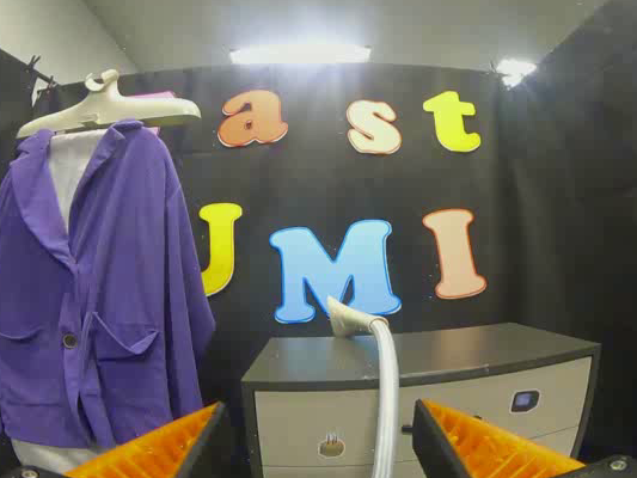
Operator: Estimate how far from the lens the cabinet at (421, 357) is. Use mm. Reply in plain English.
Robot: The depth is 538 mm.
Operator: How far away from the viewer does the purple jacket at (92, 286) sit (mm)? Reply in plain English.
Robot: About 466 mm from the camera.
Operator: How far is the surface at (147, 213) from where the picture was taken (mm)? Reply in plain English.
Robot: It's about 525 mm away.
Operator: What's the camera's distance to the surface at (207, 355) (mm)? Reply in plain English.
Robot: Somewhere near 1008 mm.
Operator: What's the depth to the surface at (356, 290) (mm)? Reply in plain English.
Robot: 1071 mm from the camera.
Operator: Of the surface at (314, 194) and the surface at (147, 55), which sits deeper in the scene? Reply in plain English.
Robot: The surface at (147, 55) sits farther back.
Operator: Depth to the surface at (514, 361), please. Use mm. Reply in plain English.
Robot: It's roughly 468 mm from the lens.
